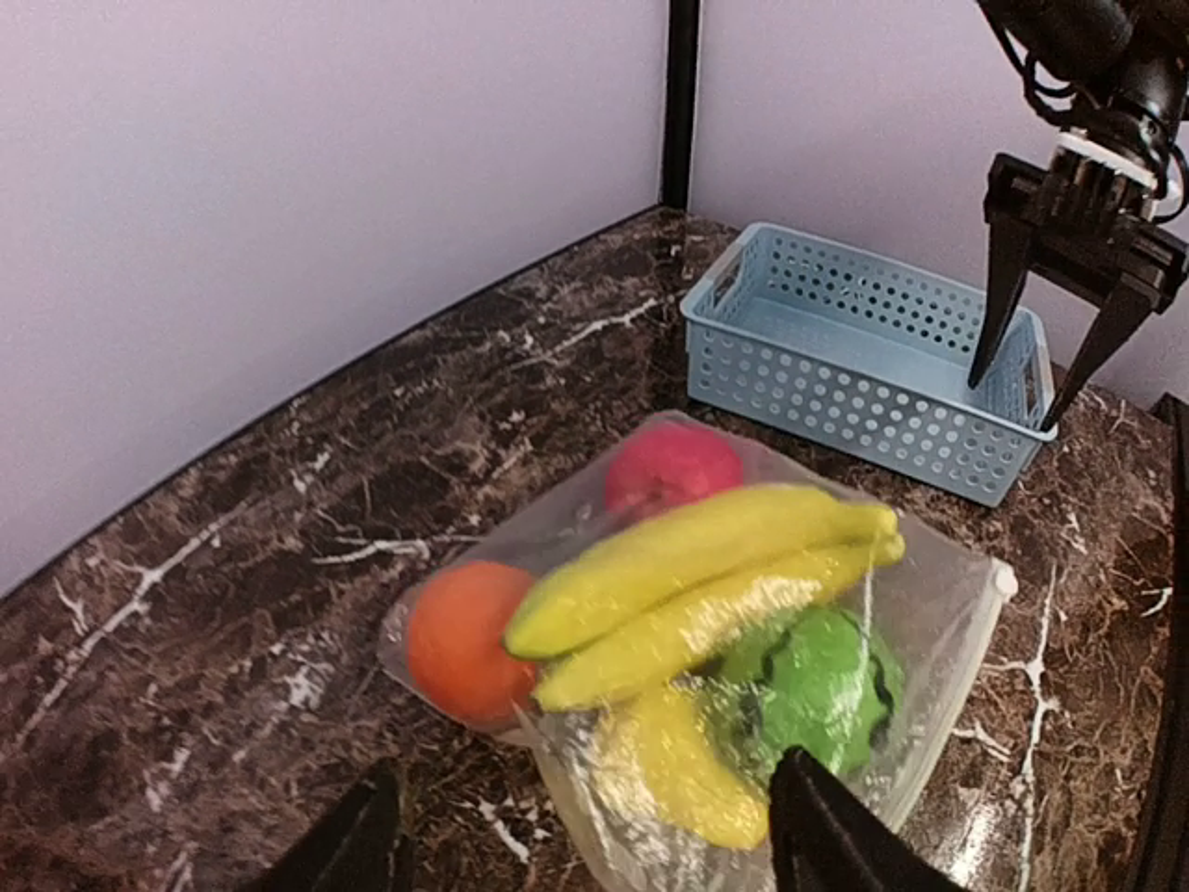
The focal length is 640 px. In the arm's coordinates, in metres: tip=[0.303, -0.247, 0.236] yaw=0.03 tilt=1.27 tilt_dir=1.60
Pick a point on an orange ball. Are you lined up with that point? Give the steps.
Orange ball: pixel (469, 638)
Spot straight below the gripper: below the image
Gap right in the image ≈ -0.049 m
Gap up in the image ≈ 0.103 m
Image right, in the arm's axes = (cos(yaw), sin(yaw)) = (cos(0.03), sin(0.03)) = (1.000, 0.030)
Image up, in the arm's axes = (-sin(yaw), cos(yaw)) = (-0.030, 1.000)
Move = gap right × image right + gap up × image up = -0.049 × (1.000, 0.030) + 0.103 × (-0.030, 1.000) = (-0.052, 0.102) m
Goal = tip + move = (0.303, -0.247) + (-0.052, 0.102) = (0.251, -0.145) m
Distance to move = √((-0.052)² + 0.102²) = 0.114 m
Lined up (within 0.02 m)? 0.114 ≥ 0.02, so no
